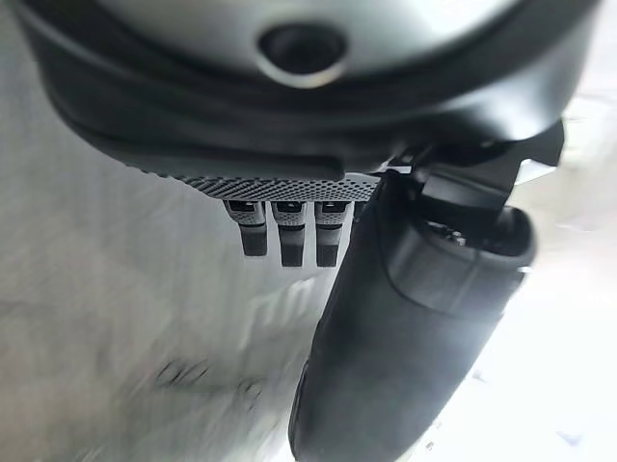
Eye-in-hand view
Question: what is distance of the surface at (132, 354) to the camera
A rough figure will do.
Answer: 68 cm

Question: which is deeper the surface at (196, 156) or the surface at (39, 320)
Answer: the surface at (39, 320)

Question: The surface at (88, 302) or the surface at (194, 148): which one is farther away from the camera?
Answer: the surface at (88, 302)

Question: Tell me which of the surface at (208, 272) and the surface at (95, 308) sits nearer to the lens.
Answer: the surface at (95, 308)

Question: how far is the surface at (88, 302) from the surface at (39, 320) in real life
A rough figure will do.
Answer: 8 cm

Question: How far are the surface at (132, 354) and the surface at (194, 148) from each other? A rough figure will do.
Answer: 80 cm

